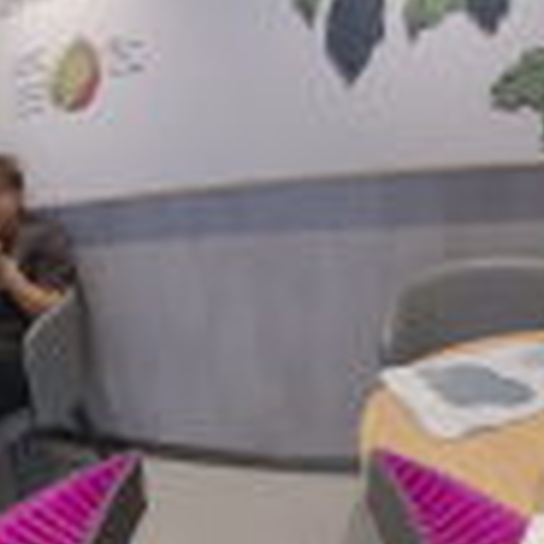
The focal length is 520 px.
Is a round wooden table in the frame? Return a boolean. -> True
